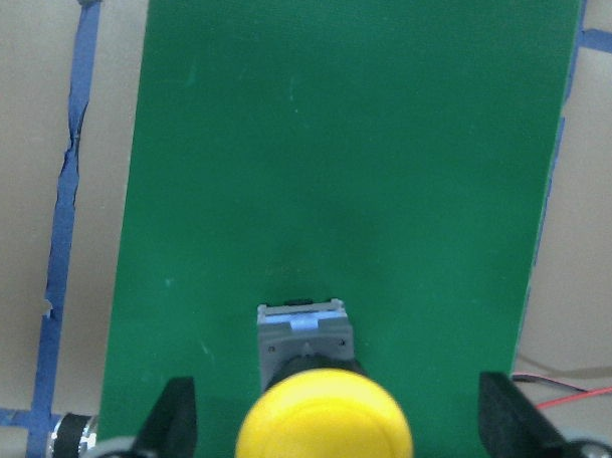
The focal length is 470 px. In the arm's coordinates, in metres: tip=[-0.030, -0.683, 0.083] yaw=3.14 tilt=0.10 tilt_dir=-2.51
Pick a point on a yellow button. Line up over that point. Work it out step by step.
Yellow button: pixel (321, 413)
Spot straight below the gripper: (329, 373)
Offset right in the image: about -0.012 m
Offset up in the image: about 0.021 m (measured in the arm's xy plane; from this camera angle, the point appears below the landing spot)
Image right, in the arm's axes = (cos(yaw), sin(yaw)) = (cos(3.14), sin(3.14)) = (-1.000, 0.002)
Image up, in the arm's axes = (-sin(yaw), cos(yaw)) = (-0.002, -1.000)
Move = offset right * image right + offset up * image up = -0.012 * (-1.000, 0.002) + 0.021 * (-0.002, -1.000) = (0.012, -0.021) m
Target = tip + move = (-0.030, -0.683) + (0.012, -0.021) = (-0.018, -0.704) m
Distance to move = sqrt(0.012^2 + (-0.021)^2) = 0.024 m
Lined up before moving (within 0.02 m)? 0.024 >= 0.02, so no
